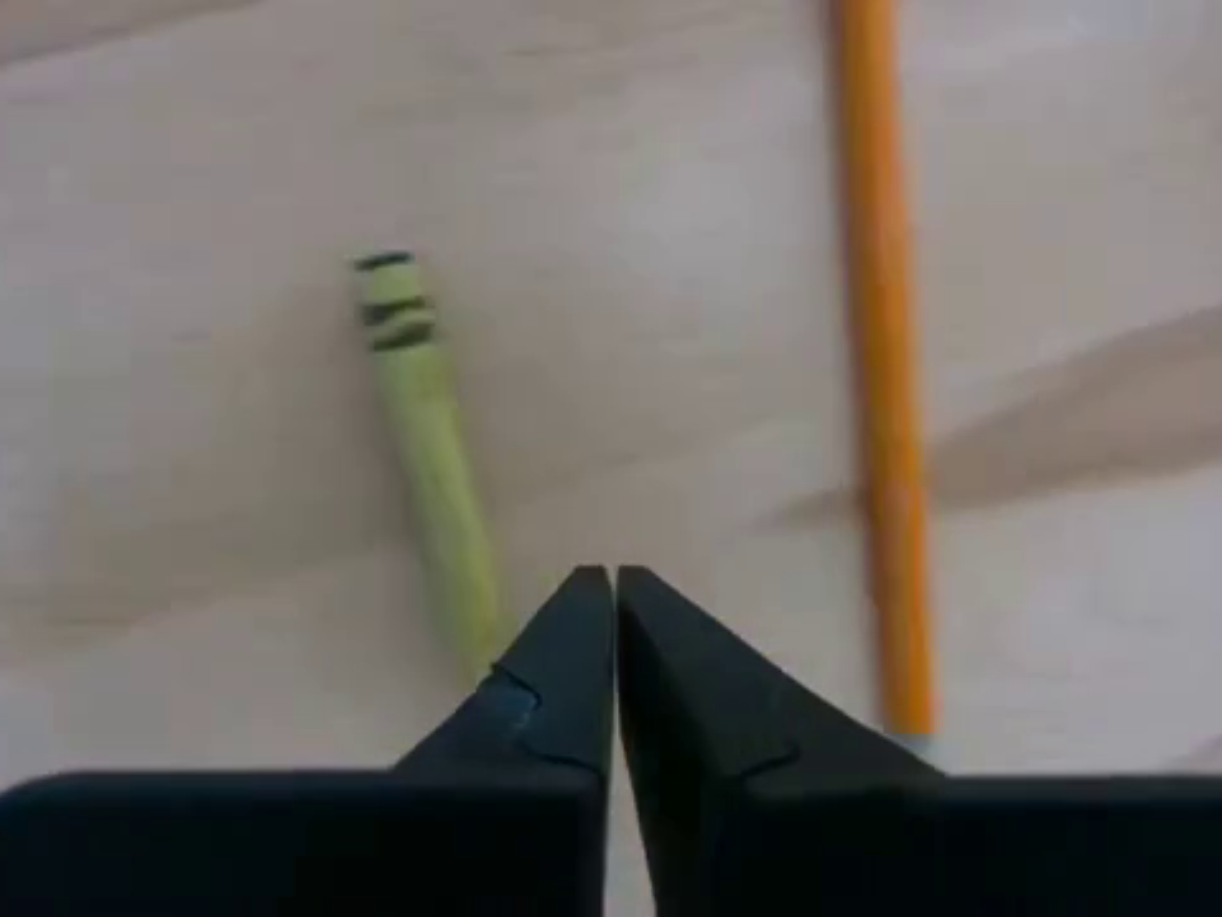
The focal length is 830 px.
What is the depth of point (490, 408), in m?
0.12
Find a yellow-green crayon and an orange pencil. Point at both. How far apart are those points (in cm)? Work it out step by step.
Yellow-green crayon: pixel (428, 444), depth ≈ 12.3 cm
Orange pencil: pixel (882, 360), depth ≈ 13.4 cm
Difference across the image ≈ 7.3 cm
Depth difference = 13.4 - 12.3 = 1.1 cm
Total distance = √(difference across the image² + depth difference²) = √(7.3² + 1.1²) = 7.4 cm
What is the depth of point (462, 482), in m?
0.12
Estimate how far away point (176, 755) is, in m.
0.12
